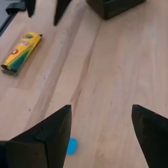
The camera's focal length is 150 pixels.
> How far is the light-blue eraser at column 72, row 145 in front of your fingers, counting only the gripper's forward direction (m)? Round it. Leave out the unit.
0.07
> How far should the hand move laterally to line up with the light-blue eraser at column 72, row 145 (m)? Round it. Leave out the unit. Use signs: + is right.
-0.03
